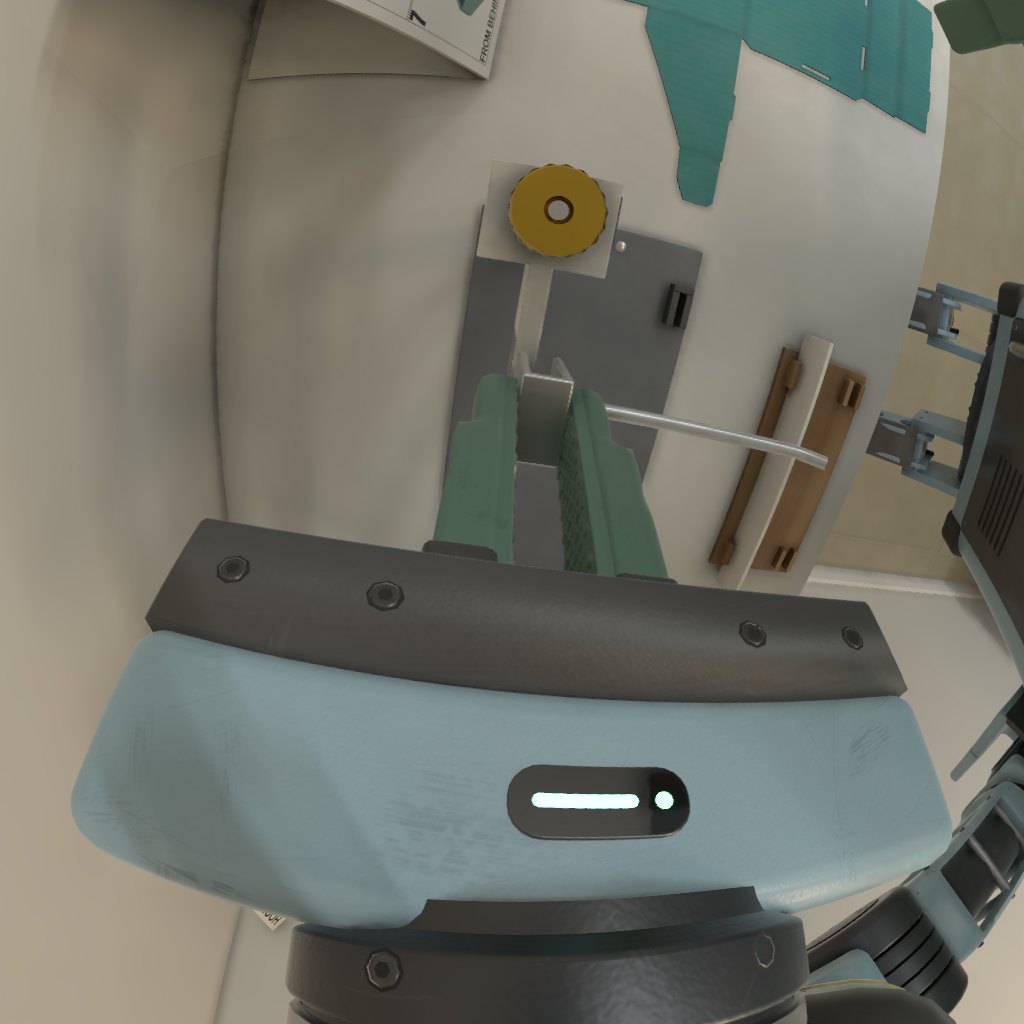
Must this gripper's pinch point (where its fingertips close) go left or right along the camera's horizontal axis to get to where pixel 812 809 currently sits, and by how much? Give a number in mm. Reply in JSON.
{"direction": "right", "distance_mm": 27}

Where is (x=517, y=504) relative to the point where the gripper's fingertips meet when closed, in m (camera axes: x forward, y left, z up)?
(0.288, 0.003, -0.024)

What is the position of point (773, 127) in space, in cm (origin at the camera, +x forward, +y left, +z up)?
(28.4, -20.8, 30.6)

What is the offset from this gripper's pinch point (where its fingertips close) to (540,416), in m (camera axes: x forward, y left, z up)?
(-0.013, 0.000, -0.004)

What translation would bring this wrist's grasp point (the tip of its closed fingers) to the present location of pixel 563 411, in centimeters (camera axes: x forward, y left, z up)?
(-1.4, -0.7, -0.3)

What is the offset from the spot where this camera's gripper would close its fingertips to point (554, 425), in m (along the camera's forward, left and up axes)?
(-0.012, -0.004, -0.007)

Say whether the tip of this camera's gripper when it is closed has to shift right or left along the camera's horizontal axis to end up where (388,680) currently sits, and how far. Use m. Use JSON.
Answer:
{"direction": "left", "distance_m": 0.021}

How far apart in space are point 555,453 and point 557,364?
30mm

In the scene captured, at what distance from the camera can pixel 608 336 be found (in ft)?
1.208

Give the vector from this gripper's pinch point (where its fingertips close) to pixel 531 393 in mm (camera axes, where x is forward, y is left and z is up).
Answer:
(-17, 2, 1)

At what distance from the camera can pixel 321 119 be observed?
28.4 centimetres

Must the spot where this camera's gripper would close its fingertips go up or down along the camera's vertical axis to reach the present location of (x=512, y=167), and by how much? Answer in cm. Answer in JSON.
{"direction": "up", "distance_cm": 7.7}

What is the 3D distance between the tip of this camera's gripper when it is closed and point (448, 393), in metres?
0.262

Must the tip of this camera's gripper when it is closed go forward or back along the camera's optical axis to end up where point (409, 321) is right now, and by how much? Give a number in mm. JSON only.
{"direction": "forward", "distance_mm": 218}

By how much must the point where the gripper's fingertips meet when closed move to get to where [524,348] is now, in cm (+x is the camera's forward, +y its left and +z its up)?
(1.3, 0.3, 2.4)

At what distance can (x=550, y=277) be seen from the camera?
0.495 ft

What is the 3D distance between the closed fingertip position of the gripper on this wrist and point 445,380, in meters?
0.260

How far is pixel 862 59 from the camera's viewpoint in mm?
237

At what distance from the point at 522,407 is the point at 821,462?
11.4cm
